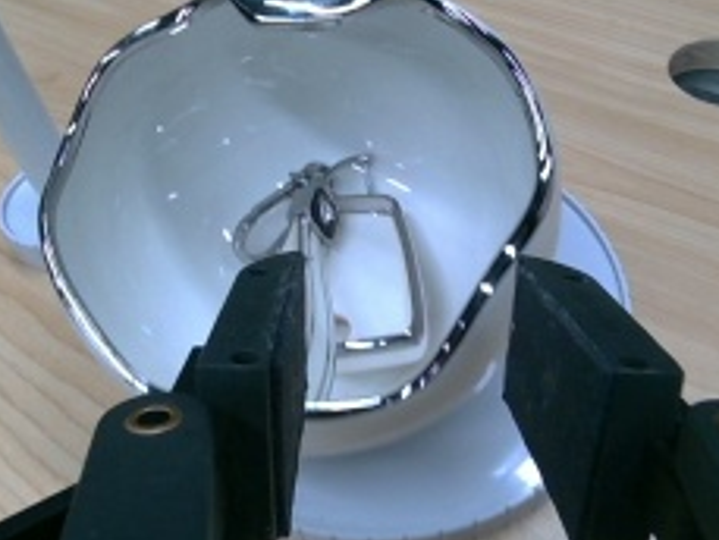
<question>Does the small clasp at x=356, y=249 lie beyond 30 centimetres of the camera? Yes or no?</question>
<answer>no</answer>
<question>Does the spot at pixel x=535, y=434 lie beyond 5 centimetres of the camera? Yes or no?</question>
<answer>yes</answer>
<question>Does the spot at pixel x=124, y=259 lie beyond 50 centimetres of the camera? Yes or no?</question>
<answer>no</answer>
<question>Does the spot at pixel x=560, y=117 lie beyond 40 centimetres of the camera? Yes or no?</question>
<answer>no</answer>
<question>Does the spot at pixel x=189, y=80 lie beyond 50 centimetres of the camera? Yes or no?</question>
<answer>no</answer>
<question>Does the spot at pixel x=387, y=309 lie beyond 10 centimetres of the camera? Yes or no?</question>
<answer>yes</answer>
